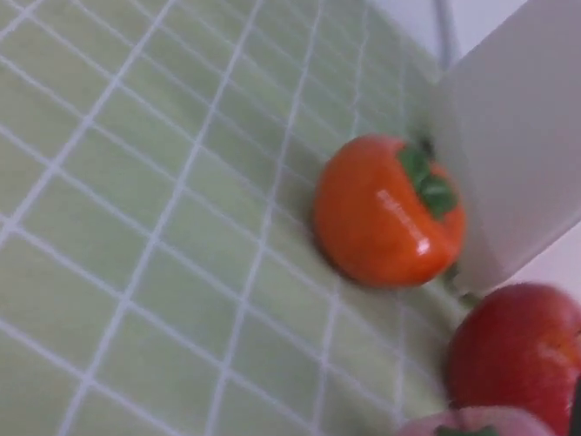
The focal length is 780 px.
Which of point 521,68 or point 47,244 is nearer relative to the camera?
point 47,244

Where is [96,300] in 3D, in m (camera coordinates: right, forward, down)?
(-0.065, 0.267, 0.028)

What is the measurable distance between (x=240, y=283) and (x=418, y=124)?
33.4 cm

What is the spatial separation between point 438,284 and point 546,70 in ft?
0.496

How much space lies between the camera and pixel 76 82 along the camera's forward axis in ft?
1.112

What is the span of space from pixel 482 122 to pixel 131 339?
0.323m

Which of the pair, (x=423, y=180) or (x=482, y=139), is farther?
(x=482, y=139)

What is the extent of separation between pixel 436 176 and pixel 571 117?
103 millimetres

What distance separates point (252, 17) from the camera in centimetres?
51.5

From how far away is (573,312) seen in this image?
0.383 m

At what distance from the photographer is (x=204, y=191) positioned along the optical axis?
353mm

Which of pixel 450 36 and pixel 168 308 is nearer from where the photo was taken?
pixel 168 308

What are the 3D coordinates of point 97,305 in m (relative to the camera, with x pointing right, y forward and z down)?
(-0.065, 0.266, 0.029)

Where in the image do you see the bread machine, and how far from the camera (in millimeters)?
[570,150], 434 millimeters

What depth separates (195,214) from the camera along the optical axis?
339mm

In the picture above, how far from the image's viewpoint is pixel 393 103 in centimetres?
61.0

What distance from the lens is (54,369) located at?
0.238 metres

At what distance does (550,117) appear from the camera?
0.463 metres
